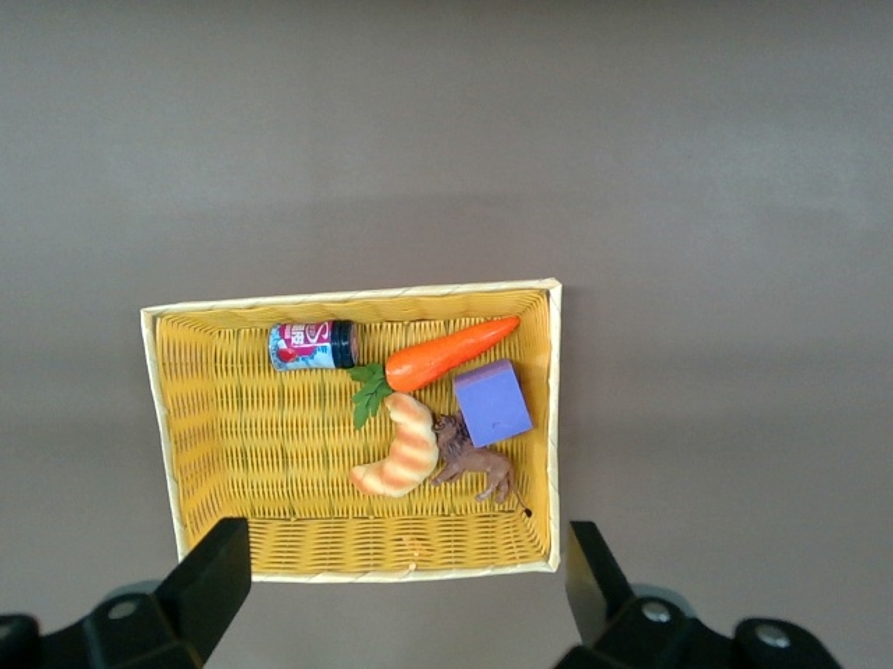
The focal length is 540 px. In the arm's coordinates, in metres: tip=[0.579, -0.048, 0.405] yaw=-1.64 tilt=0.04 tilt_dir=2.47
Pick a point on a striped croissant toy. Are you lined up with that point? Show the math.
Striped croissant toy: pixel (410, 460)
Spot straight below the gripper: (443, 341)
Error right in the image ~ -0.035 m
Error up in the image ~ -0.122 m
Image right, in the arm's axes = (cos(yaw), sin(yaw)) = (cos(-1.64), sin(-1.64)) = (-0.069, -0.998)
Image up, in the arm's axes = (-sin(yaw), cos(yaw)) = (0.998, -0.069)
Move = error right * image right + error up * image up = -0.035 * (-0.069, -0.998) + (-0.122) * (0.998, -0.069) = (-0.119, 0.043) m
Target = tip + move = (0.579, -0.048) + (-0.119, 0.043) = (0.460, -0.005) m
Length of the move = sqrt((-0.119)**2 + 0.043**2) = 0.127 m
Lined up (within 0.02 m)? 0.127 >= 0.02, so no
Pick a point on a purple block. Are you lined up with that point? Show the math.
Purple block: pixel (489, 390)
Spot straight below the gripper: (443, 341)
Error right in the image ~ 0.042 m
Error up in the image ~ -0.042 m
Image right, in the arm's axes = (cos(yaw), sin(yaw)) = (cos(-1.64), sin(-1.64)) = (-0.069, -0.998)
Image up, in the arm's axes = (-sin(yaw), cos(yaw)) = (0.998, -0.069)
Move = error right * image right + error up * image up = 0.042 * (-0.069, -0.998) + (-0.042) * (0.998, -0.069) = (-0.045, -0.039) m
Target = tip + move = (0.579, -0.048) + (-0.045, -0.039) = (0.534, -0.087) m
Length of the move = sqrt((-0.045)**2 + (-0.039)**2) = 0.060 m
Lined up (within 0.02 m)? 0.060 >= 0.02, so no
